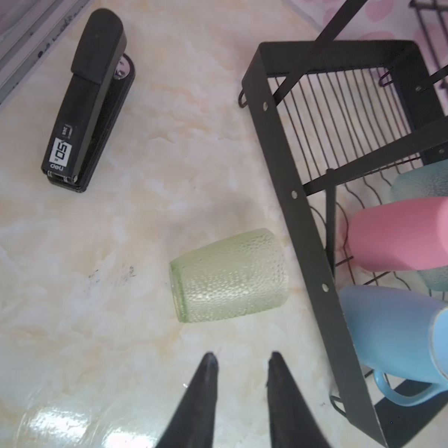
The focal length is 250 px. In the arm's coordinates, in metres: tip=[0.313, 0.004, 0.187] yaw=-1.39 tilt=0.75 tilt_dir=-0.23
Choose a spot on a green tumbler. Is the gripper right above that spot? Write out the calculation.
Green tumbler: at (229, 275)
Going straight down, the gripper lands at: (177, 313)
Gap right in the image: about 0.033 m
Gap up in the image: about 0.035 m
Image right, in the arm's axes = (cos(yaw), sin(yaw)) = (cos(-1.39), sin(-1.39)) = (0.180, -0.984)
Image up, in the arm's axes = (-sin(yaw), cos(yaw)) = (0.984, 0.180)
Move = gap right * image right + gap up * image up = 0.033 * (0.180, -0.984) + 0.035 * (0.984, 0.180) = (0.040, -0.026) m
Goal = tip + move = (0.313, 0.004) + (0.040, -0.026) = (0.353, -0.022) m
Length of the move = sqrt(0.040^2 + (-0.026)^2) = 0.048 m
Lined up (within 0.02 m)? 0.048 >= 0.02, so no
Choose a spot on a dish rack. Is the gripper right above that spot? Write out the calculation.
Dish rack: at (303, 217)
Going straight down, the gripper lands at: (177, 313)
Gap right in the image: about 0.117 m
Gap up in the image: about 0.091 m
Image right, in the arm's axes = (cos(yaw), sin(yaw)) = (cos(-1.39), sin(-1.39)) = (0.180, -0.984)
Image up, in the arm's axes = (-sin(yaw), cos(yaw)) = (0.984, 0.180)
Move = gap right * image right + gap up * image up = 0.117 * (0.180, -0.984) + 0.091 * (0.984, 0.180) = (0.111, -0.099) m
Goal = tip + move = (0.313, 0.004) + (0.111, -0.099) = (0.424, -0.095) m
Length of the move = sqrt(0.111^2 + (-0.099)^2) = 0.149 m
Lined up (within 0.02 m)? 0.149 >= 0.02, so no
